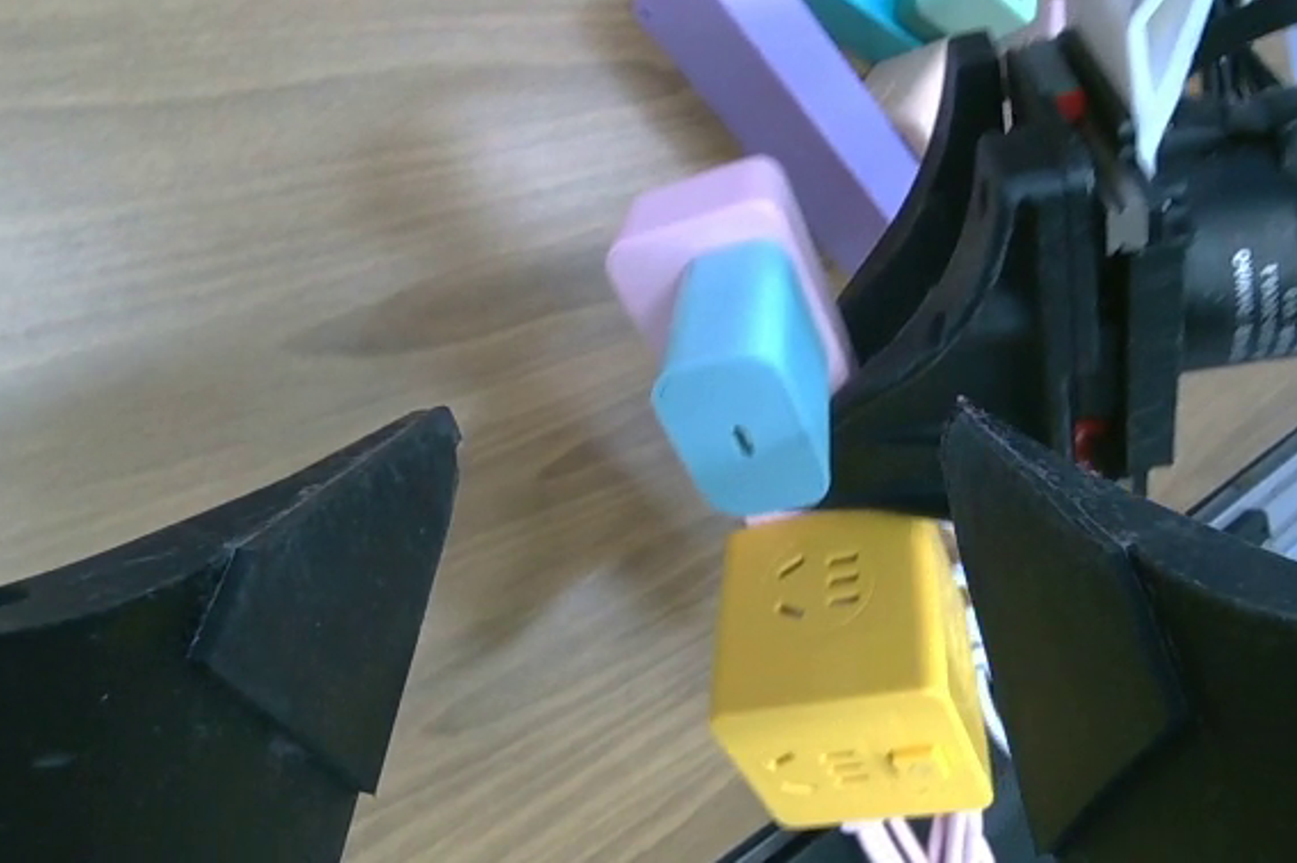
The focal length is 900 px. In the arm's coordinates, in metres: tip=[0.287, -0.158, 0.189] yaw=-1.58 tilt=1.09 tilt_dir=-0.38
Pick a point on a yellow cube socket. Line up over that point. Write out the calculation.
Yellow cube socket: at (848, 715)
Where the gripper would land: (406, 416)
Gap right in the picture ~ 0.060 m
Gap up in the picture ~ -0.067 m
Picture right, in the arm's axes = (cos(yaw), sin(yaw)) = (cos(-1.58), sin(-1.58)) = (-0.009, -1.000)
Picture up, in the arm's axes = (-sin(yaw), cos(yaw)) = (1.000, -0.009)
Move = gap right * picture right + gap up * picture up = 0.060 * (-0.009, -1.000) + (-0.067) * (1.000, -0.009) = (-0.068, -0.059) m
New position = tip + move = (0.287, -0.158) + (-0.068, -0.059) = (0.219, -0.217) m
Length of the move = sqrt((-0.068)**2 + (-0.059)**2) = 0.090 m
Lined up before moving (within 0.02 m)? 0.090 >= 0.02, so no
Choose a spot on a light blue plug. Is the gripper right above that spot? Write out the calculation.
Light blue plug: at (740, 393)
Where the gripper would land: (406, 416)
Gap right in the picture ~ 0.016 m
Gap up in the picture ~ 0.005 m
Picture right, in the arm's axes = (cos(yaw), sin(yaw)) = (cos(-1.58), sin(-1.58)) = (-0.009, -1.000)
Picture up, in the arm's axes = (-sin(yaw), cos(yaw)) = (1.000, -0.009)
Move = gap right * picture right + gap up * picture up = 0.016 * (-0.009, -1.000) + 0.005 * (1.000, -0.009) = (0.005, -0.016) m
New position = tip + move = (0.287, -0.158) + (0.005, -0.016) = (0.292, -0.174) m
Length of the move = sqrt(0.005**2 + (-0.016)**2) = 0.017 m
Lined up (within 0.02 m)? 0.017 < 0.02, so yes
